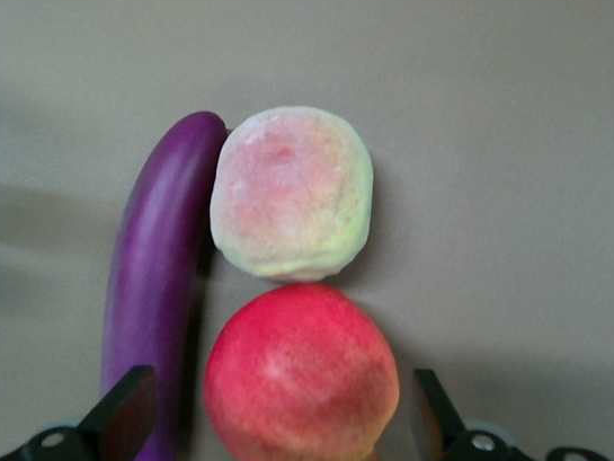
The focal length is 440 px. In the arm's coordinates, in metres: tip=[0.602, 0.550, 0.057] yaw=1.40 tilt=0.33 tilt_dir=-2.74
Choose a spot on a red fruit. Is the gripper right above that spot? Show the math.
Red fruit: pixel (302, 383)
Spot straight below the gripper: (287, 378)
Error right in the image ~ 0.007 m
Error up in the image ~ 0.000 m
Image right, in the arm's axes = (cos(yaw), sin(yaw)) = (cos(1.40), sin(1.40)) = (0.170, 0.985)
Image up, in the arm's axes = (-sin(yaw), cos(yaw)) = (-0.985, 0.170)
Move = error right * image right + error up * image up = 0.007 * (0.170, 0.985) + 0.000 * (-0.985, 0.170) = (0.001, 0.007) m
Target = tip + move = (0.602, 0.550) + (0.001, 0.007) = (0.603, 0.557) m
Distance to move = sqrt(0.001**2 + 0.007**2) = 0.007 m
Lined up (within 0.02 m)? 0.007 < 0.02, so yes
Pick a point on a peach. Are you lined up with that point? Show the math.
Peach: pixel (294, 177)
Spot straight below the gripper: (287, 378)
Error right in the image ~ 0.004 m
Error up in the image ~ 0.077 m
Image right, in the arm's axes = (cos(yaw), sin(yaw)) = (cos(1.40), sin(1.40)) = (0.170, 0.985)
Image up, in the arm's axes = (-sin(yaw), cos(yaw)) = (-0.985, 0.170)
Move = error right * image right + error up * image up = 0.004 * (0.170, 0.985) + 0.077 * (-0.985, 0.170) = (-0.075, 0.017) m
Target = tip + move = (0.602, 0.550) + (-0.075, 0.017) = (0.527, 0.567) m
Distance to move = sqrt((-0.075)**2 + 0.017**2) = 0.077 m
Lined up (within 0.02 m)? 0.077 >= 0.02, so no
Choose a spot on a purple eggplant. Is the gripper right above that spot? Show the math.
Purple eggplant: pixel (151, 278)
Spot straight below the gripper: (287, 378)
Error right in the image ~ -0.070 m
Error up in the image ~ 0.039 m
Image right, in the arm's axes = (cos(yaw), sin(yaw)) = (cos(1.40), sin(1.40)) = (0.170, 0.985)
Image up, in the arm's axes = (-sin(yaw), cos(yaw)) = (-0.985, 0.170)
Move = error right * image right + error up * image up = -0.070 * (0.170, 0.985) + 0.039 * (-0.985, 0.170) = (-0.050, -0.062) m
Target = tip + move = (0.602, 0.550) + (-0.050, -0.062) = (0.552, 0.488) m
Distance to move = sqrt((-0.050)**2 + (-0.062)**2) = 0.080 m
Lined up (within 0.02 m)? 0.080 >= 0.02, so no
